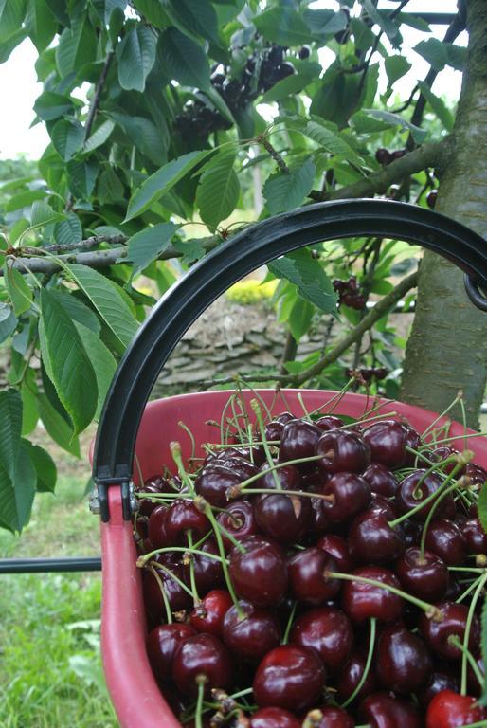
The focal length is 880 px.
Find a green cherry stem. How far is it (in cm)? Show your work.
Location: (366, 664)
Edge pixels: (345, 707), (375, 618)
Size in the image = sqrt((375 - 345)^2 + (707 - 618)^2) = 94 px
Actual size: about 3.4 cm
Distance = focal length * actual size / size in the image = 880 * 3.4 / 94 = 31.8 cm
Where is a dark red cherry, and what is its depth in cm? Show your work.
Location: (289, 678)
Edge pixels: (254, 694), (322, 664)
Size in the image = sqrt((322 - 254)^2 + (694 - 664)^2) = 74 px
Actual size: about 2.6 cm
Distance = focal length * actual size / size in the image = 880 * 2.6 / 74 = 30.9 cm
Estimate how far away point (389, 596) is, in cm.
32.4
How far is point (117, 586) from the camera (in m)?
0.321
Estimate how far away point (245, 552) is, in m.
0.327
